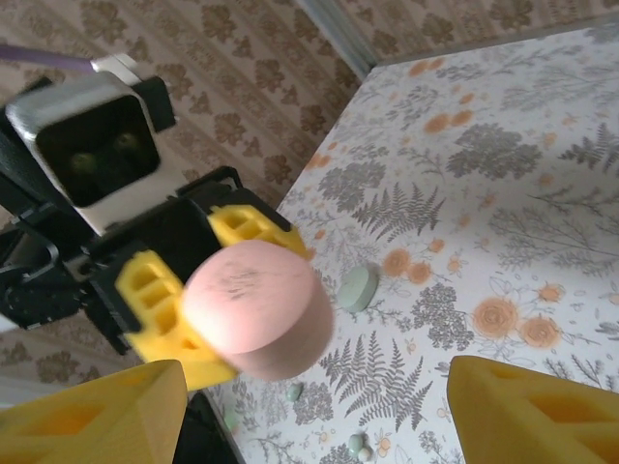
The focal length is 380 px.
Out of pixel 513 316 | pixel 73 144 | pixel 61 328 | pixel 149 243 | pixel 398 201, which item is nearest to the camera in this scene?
pixel 73 144

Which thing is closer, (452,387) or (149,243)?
(452,387)

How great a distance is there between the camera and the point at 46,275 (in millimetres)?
174

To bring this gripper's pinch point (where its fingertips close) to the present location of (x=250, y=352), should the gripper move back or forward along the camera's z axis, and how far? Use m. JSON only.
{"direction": "forward", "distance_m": 0.017}

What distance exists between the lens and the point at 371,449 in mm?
380

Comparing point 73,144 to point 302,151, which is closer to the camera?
point 73,144

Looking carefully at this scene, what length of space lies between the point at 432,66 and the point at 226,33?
394 millimetres

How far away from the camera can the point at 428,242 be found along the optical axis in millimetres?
470

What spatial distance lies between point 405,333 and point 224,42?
630 millimetres

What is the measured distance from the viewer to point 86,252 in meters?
0.16

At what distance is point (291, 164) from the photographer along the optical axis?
86.0 cm

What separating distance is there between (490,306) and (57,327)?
0.73 m

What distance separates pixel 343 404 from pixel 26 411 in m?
0.41

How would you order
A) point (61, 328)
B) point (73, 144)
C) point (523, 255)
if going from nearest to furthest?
point (73, 144) → point (523, 255) → point (61, 328)

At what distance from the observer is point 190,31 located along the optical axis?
0.69 meters

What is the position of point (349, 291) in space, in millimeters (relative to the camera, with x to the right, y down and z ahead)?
(48, 76, 483)

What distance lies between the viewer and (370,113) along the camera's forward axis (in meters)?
0.73

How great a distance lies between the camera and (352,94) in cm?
89.7

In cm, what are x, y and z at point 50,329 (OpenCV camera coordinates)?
(-48.0, 17.9, 68.5)

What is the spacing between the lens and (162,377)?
8.1cm

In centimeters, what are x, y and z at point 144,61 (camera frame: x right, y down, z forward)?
(-29.8, -30.3, 66.5)

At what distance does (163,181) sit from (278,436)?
1.305ft

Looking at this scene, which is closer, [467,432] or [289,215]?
[467,432]

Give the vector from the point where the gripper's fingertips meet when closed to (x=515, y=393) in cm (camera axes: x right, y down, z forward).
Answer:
(3.7, -0.5, -2.3)

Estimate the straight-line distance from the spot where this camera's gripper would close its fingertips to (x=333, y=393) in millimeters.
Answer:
389

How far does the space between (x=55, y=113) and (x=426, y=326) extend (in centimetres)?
38.2

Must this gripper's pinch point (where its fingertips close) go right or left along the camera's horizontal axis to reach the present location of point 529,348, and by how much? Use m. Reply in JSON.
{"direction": "right", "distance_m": 0.191}
